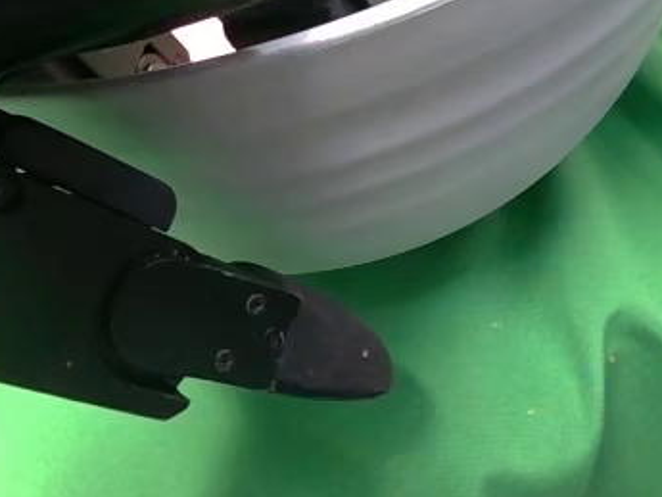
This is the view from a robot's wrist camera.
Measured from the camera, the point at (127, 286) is 10.4 centimetres away.
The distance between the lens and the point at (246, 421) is 17.6 centimetres.
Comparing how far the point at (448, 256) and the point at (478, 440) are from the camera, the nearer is the point at (478, 440).
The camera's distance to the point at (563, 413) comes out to 16.0 centimetres.
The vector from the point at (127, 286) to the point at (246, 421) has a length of 8.0 centimetres.
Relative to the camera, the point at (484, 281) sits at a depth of 18.2 centimetres.
